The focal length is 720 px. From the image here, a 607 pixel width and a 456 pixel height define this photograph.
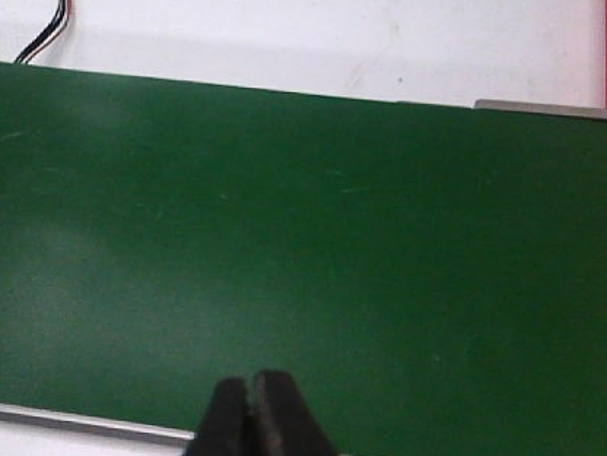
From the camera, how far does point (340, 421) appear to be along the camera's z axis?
0.856 ft

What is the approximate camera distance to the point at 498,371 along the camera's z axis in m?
0.269

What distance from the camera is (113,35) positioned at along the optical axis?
16.11 inches

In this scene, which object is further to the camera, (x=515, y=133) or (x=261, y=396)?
(x=515, y=133)

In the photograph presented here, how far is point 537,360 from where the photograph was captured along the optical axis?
0.272 meters

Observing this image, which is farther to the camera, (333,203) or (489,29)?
(489,29)

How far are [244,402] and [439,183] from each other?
8.25 inches

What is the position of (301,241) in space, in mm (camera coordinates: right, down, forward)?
(-1, 6, 288)

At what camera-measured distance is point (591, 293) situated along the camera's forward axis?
282 mm

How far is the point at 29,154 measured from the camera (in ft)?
0.991

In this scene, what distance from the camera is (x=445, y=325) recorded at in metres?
0.276

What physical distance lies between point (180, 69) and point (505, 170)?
0.630 ft

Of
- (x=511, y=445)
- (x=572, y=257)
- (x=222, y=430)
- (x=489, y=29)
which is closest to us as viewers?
(x=222, y=430)

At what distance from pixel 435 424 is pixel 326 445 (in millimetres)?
180

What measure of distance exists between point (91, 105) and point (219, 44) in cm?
11.8

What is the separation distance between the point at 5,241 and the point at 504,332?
200 millimetres

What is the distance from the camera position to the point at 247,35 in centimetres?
41.0

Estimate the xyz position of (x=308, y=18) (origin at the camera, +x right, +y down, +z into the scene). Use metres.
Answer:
(0.003, -0.120, 0.415)

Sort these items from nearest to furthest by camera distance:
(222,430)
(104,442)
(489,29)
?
(222,430) → (104,442) → (489,29)

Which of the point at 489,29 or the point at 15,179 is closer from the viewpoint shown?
the point at 15,179

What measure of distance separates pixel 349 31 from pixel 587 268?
0.644ft

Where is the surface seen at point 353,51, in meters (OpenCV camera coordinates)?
(0.028, -0.098, 0.406)

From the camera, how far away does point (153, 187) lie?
0.974ft
